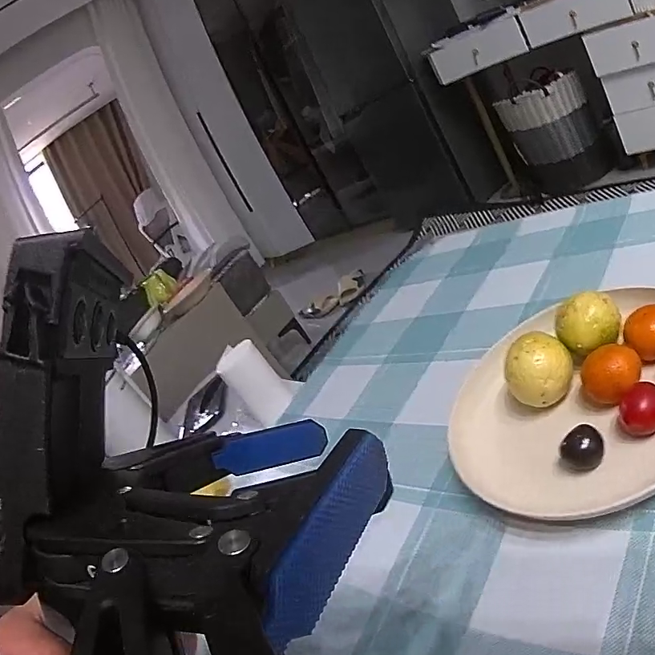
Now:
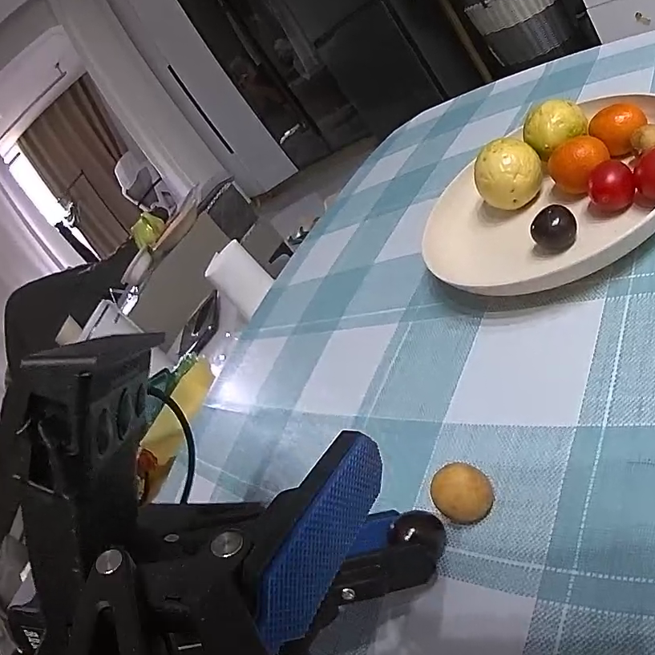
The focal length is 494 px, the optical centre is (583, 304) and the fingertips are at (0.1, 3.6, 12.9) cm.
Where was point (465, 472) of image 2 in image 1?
out of view
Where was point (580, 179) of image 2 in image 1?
[612, 393]
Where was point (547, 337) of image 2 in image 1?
[572, 562]
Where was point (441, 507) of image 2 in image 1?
out of view
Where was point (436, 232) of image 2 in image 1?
[462, 424]
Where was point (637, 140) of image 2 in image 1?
out of view
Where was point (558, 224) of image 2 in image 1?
[587, 447]
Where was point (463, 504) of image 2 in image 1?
out of view
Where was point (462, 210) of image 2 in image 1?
[489, 393]
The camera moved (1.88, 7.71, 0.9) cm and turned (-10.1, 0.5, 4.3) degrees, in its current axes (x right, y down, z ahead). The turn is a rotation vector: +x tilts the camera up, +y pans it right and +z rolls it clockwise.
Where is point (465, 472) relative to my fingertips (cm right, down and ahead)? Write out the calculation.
Match in image 1: out of view, so can't triangulate
Depth by eye ≈ 18.6 cm
Right of the camera ≈ -4.7 cm
Down from the camera ≈ 6.7 cm
Offset = (right, down, depth) - fingertips = (-4.7, 6.7, 18.6) - (0.1, 3.6, 12.9) = (-4.8, 3.1, 5.7) cm
Between the fingers? no
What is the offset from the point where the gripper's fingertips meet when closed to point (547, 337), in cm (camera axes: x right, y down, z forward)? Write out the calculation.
Match in image 1: (572, 562)
Lens distortion: too large to triangulate
Depth by eye ≈ 24.9 cm
Right of the camera = (x - centre x) × depth / focal length = (547 - 583) × 24.9 / 494 = -1.8 cm
Down from the camera = (y - centre y) × depth / focal length = (337 - 304) × 24.9 / 494 = 1.7 cm
Offset = (right, down, depth) - fingertips = (-1.8, 1.7, 24.9) - (0.1, 3.6, 12.9) = (-1.9, -1.9, 12.0) cm
Between the fingers? no
